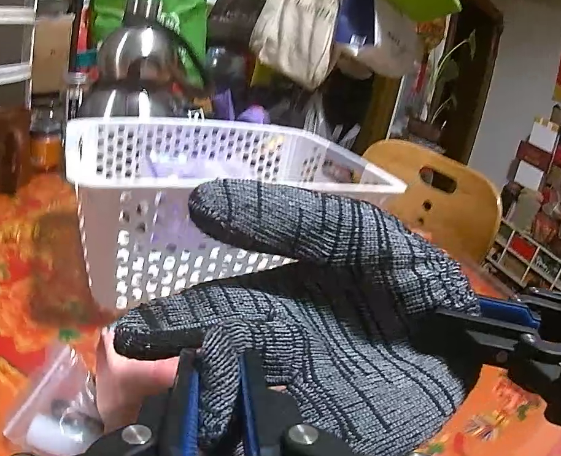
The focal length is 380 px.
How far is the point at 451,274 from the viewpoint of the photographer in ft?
0.523

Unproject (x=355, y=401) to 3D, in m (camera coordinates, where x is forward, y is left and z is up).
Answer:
(0.133, -0.031, -0.066)

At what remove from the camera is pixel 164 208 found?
0.240 m

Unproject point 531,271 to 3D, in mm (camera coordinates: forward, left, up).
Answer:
(2352, -1892, -265)

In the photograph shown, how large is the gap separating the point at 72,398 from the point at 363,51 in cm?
94.9

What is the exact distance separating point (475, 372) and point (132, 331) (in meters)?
0.149

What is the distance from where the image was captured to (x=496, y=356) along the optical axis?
12.7cm

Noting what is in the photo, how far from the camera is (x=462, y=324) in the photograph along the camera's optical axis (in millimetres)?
142

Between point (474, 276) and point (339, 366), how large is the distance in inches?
18.63

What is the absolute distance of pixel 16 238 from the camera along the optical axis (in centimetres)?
33.6

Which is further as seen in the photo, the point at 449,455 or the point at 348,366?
the point at 449,455

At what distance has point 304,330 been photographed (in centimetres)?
14.9

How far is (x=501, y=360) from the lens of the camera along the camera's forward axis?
0.126m

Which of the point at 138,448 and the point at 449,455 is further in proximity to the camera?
the point at 449,455

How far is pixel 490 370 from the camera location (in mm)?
332

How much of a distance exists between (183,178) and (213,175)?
0.036 m

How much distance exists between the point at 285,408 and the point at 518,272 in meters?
2.981

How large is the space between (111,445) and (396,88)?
245.7cm

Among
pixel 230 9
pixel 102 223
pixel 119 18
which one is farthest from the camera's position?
pixel 230 9

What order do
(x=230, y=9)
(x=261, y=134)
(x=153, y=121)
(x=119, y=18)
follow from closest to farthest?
1. (x=153, y=121)
2. (x=261, y=134)
3. (x=119, y=18)
4. (x=230, y=9)

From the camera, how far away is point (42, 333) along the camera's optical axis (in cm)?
23.9

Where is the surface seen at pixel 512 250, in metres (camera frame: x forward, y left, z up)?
(2.491, -1.792, -0.121)

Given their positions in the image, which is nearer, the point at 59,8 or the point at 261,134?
the point at 261,134
